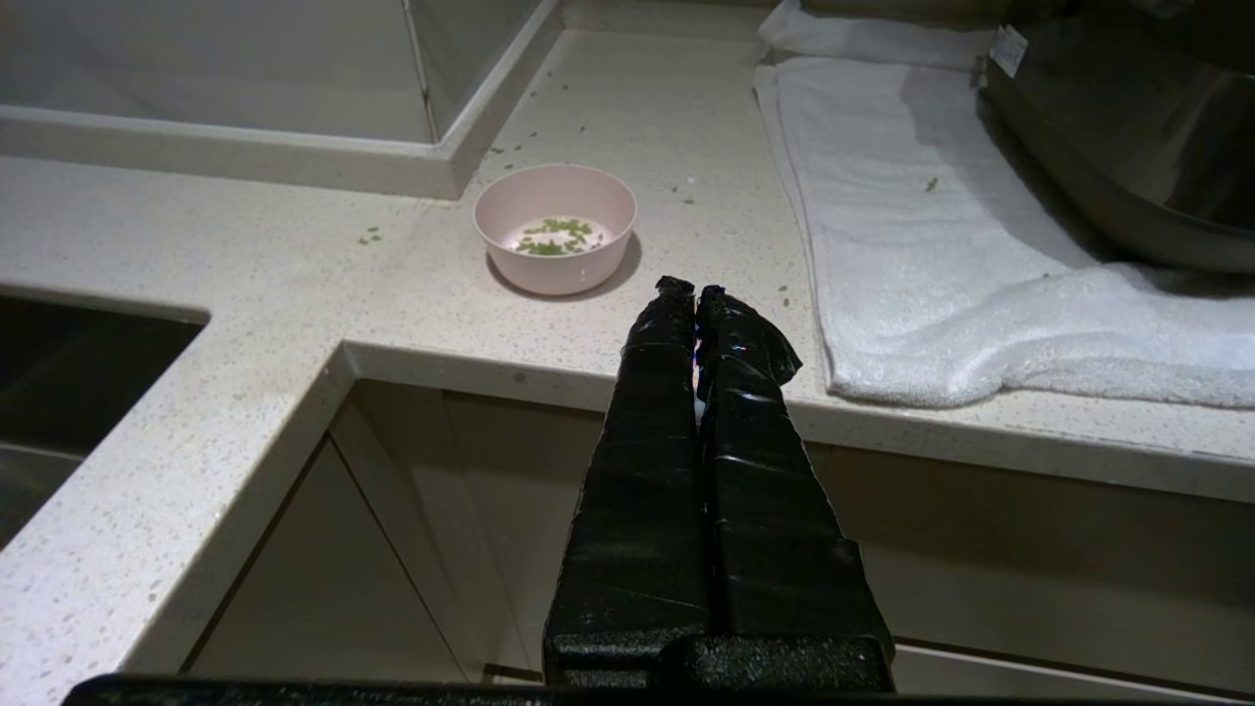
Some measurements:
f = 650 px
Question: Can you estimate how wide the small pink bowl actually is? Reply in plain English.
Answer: To fit around the small pink bowl, the fingers should spread 11.8 centimetres.

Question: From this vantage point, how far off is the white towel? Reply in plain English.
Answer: The white towel appears at a camera distance of 46.7 centimetres.

